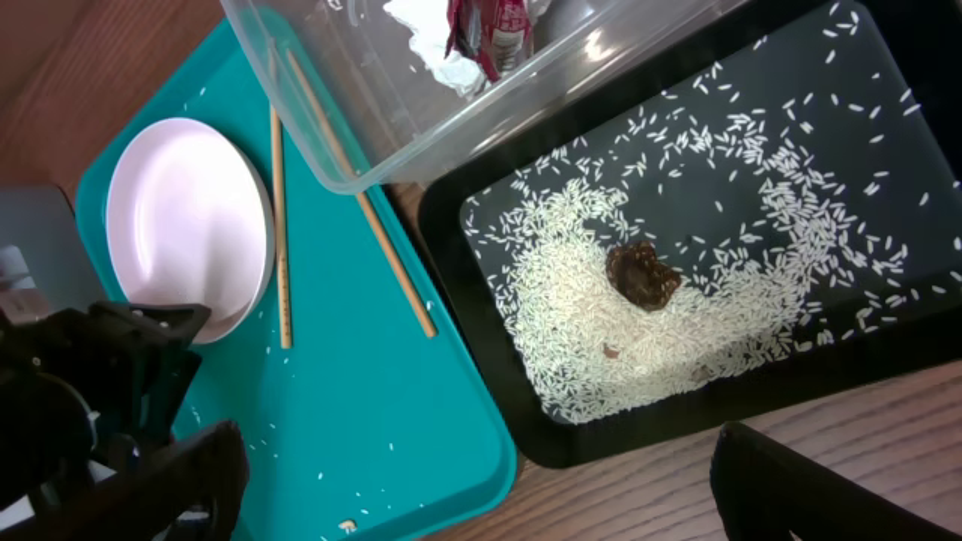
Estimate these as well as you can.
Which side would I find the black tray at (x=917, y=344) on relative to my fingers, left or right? right
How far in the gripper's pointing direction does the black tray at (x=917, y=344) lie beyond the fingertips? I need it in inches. 5.1
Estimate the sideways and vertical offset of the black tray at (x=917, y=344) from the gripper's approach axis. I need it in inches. right: 8.4, down: 2.4
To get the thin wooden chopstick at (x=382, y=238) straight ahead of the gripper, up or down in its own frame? down
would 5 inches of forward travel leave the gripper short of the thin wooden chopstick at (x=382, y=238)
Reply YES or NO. YES.
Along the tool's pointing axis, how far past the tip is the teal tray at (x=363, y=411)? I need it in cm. 22.4
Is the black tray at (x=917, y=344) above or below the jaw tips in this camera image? Above.
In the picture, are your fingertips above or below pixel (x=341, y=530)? Above.
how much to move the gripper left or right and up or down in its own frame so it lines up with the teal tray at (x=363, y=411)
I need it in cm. left: 9.0, down: 18.5
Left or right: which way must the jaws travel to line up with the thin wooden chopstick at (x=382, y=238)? left
